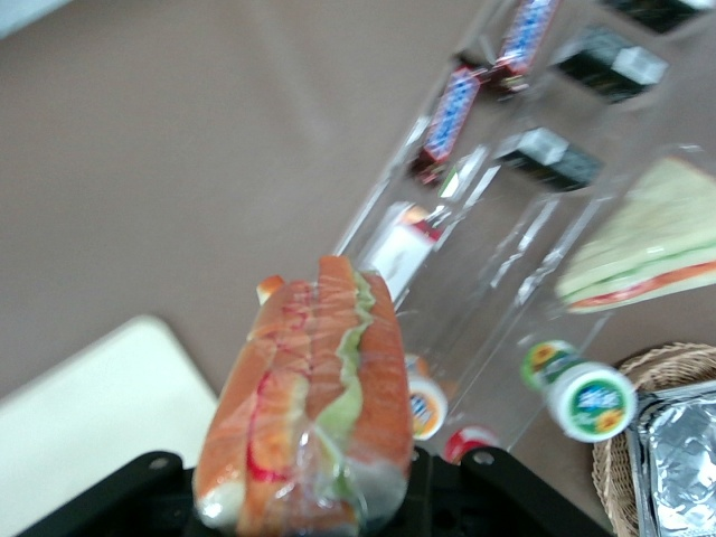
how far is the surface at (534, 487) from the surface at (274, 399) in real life ~6.0 cm.
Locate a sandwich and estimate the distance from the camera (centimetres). (319, 392), 9.2 cm
